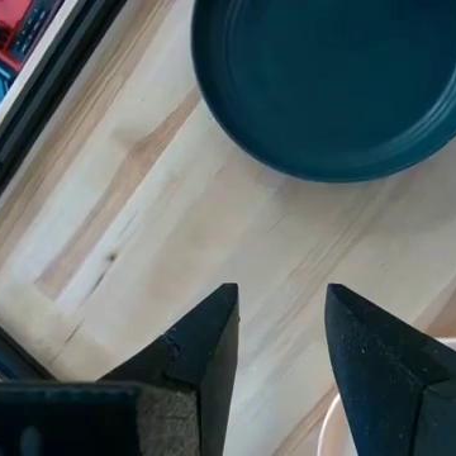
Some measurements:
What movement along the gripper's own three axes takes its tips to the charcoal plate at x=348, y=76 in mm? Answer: Right: 58 millimeters, up: 59 millimeters and forward: 206 millimeters.
